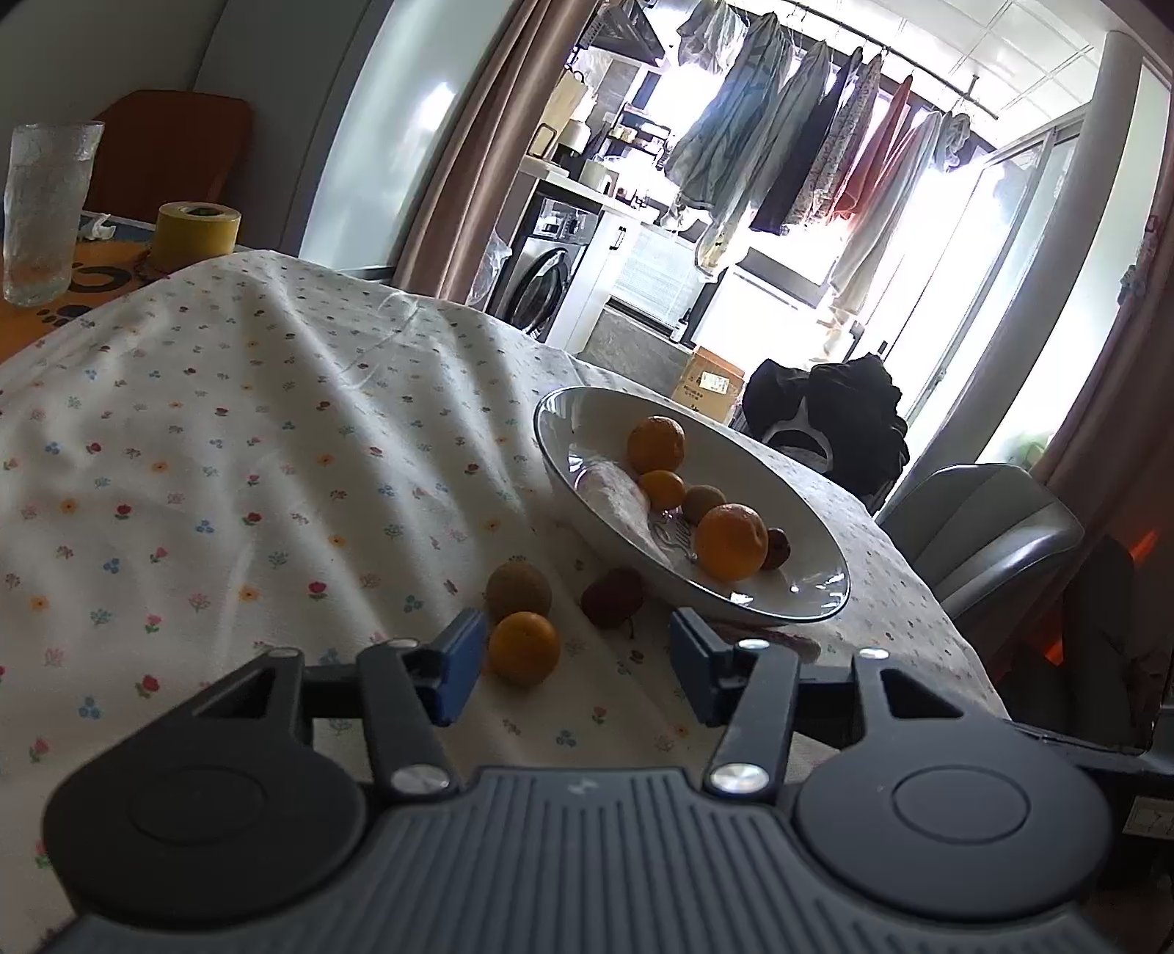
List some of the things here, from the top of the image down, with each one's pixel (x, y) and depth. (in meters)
- hanging shirt: [841, 145]; 1.542 m
- hanging shirt: [701, 162]; 1.792 m
- hanging shirt: [861, 182]; 1.610 m
- hanging shirt: [744, 187]; 1.766 m
- hanging shirt: [778, 204]; 1.758 m
- hanging shirt: [873, 229]; 1.656 m
- yellow tape roll: [186, 233]; 0.315 m
- cardboard box: [710, 385]; 2.429 m
- white bowl: [574, 427]; 0.327 m
- small orange fruit: [655, 443]; 0.337 m
- small orange fruit: [665, 491]; 0.312 m
- brown round fruit: [698, 500]; 0.319 m
- gray chair: [985, 539]; 0.846 m
- small orange fruit: [730, 541]; 0.276 m
- brown round fruit: [778, 547]; 0.310 m
- brown round fruit: [514, 586]; 0.199 m
- brown round fruit: [616, 596]; 0.221 m
- small orange fruit: [524, 647]; 0.177 m

